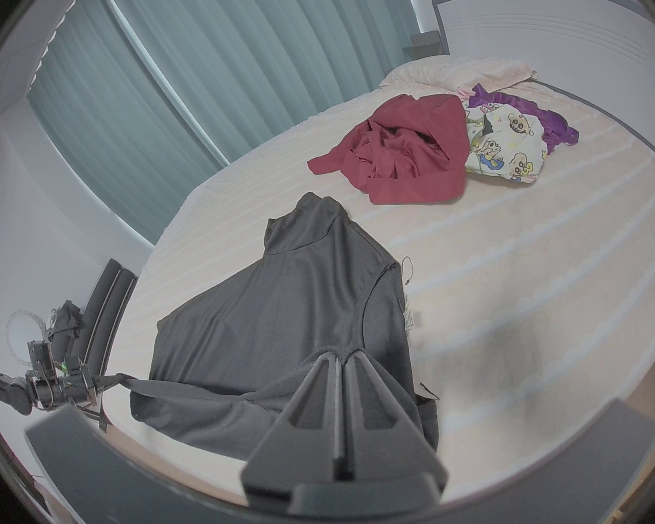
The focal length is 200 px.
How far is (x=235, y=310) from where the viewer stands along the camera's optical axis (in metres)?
0.34

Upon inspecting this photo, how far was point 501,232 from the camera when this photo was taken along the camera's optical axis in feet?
0.68

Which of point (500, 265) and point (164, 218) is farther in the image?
point (164, 218)

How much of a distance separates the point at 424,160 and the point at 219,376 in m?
0.49

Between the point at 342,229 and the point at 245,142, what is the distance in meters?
1.55

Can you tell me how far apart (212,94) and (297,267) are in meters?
1.61

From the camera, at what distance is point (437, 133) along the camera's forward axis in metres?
0.27

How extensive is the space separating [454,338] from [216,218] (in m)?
0.77

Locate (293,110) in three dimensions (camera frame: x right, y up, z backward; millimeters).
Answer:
(-267, 1112, -1217)

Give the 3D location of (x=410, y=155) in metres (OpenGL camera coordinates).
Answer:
(0.151, 0.193, -0.315)

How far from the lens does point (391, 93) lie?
0.72m

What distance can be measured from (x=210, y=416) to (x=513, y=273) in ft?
1.44

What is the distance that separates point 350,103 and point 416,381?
1192 mm

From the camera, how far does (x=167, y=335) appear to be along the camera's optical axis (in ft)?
1.30

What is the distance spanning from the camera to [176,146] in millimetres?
1279

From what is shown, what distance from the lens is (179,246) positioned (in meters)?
0.71

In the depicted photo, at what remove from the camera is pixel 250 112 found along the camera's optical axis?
1187mm

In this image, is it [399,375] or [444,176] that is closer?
[399,375]

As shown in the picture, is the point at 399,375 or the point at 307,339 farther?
the point at 307,339

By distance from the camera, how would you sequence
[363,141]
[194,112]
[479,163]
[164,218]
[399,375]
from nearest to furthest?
[399,375], [479,163], [363,141], [194,112], [164,218]

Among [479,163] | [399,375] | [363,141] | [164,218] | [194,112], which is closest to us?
[399,375]

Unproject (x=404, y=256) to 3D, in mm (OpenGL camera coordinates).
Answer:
(106, 6, -258)

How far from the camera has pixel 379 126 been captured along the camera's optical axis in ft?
1.26
